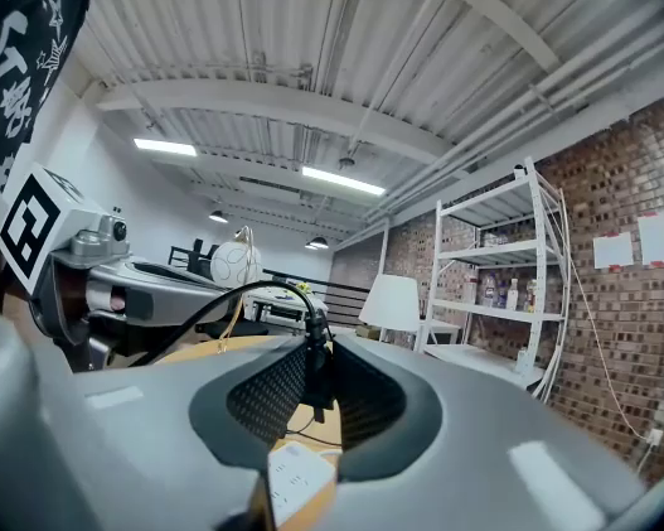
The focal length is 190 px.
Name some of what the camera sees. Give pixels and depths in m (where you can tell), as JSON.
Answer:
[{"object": "black plug", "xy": [308, 370], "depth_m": 0.103}, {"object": "strip", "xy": [292, 483]}]

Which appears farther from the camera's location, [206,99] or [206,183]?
[206,183]

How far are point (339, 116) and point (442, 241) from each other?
185.4cm

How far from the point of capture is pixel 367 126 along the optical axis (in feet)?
5.068

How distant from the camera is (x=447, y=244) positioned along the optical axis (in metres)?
2.088

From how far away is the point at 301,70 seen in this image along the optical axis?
47.05 inches

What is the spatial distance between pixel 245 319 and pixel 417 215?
2.693 m

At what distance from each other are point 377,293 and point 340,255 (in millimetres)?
4843

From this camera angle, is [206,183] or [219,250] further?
[206,183]

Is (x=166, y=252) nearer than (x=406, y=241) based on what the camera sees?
No

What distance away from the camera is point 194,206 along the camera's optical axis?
4058 mm

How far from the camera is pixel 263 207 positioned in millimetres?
4157

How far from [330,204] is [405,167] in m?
1.885

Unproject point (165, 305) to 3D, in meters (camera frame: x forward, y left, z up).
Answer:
(0.102, 0.111, -0.030)

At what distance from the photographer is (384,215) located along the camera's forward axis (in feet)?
11.577

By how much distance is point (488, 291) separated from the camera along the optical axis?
1075mm

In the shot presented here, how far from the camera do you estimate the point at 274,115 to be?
1492mm

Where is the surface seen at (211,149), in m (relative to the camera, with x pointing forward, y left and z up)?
(2.555, 2.085, 1.955)
